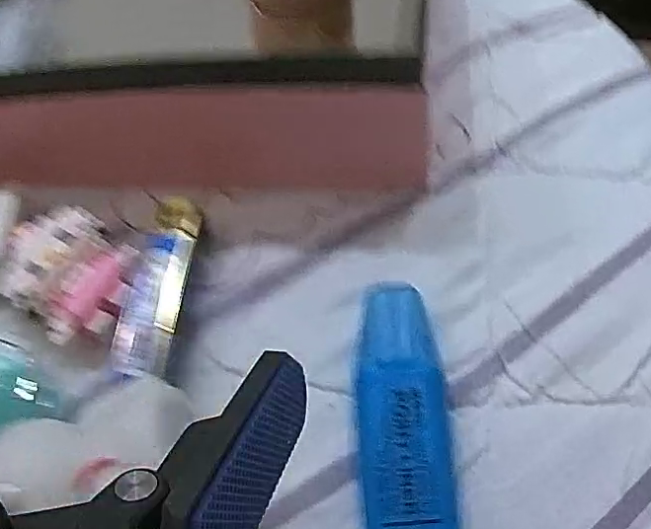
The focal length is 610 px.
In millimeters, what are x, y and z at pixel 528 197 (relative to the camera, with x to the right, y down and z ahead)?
(73, -24, 211)

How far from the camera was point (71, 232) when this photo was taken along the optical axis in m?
0.199

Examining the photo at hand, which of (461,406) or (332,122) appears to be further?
(332,122)

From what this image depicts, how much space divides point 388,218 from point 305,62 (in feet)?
0.204

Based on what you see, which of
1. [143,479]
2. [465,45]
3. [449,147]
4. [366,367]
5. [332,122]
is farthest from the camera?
[465,45]

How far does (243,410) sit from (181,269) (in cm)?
10.3

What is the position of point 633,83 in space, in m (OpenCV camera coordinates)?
(0.139, -0.083, 0.245)

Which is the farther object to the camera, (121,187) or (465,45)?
(465,45)

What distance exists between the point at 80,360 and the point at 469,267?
135 millimetres

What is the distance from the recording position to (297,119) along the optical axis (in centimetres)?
20.1

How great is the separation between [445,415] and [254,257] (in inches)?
3.44

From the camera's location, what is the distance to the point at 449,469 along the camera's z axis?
14.9 cm

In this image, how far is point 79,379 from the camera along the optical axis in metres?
0.190

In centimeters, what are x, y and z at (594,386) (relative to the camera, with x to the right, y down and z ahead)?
(7.7, 3.7, 16.4)

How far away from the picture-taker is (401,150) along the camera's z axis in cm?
20.6

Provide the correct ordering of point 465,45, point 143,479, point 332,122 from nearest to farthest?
point 143,479 → point 332,122 → point 465,45

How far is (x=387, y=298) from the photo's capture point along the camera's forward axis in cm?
17.8

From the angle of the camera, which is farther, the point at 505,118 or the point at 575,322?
the point at 505,118

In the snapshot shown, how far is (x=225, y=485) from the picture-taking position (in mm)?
87

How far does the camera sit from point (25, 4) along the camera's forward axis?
0.923ft

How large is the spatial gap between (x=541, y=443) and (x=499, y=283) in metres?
0.056

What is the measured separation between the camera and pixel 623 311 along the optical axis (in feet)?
0.582

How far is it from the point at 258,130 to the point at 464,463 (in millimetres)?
127
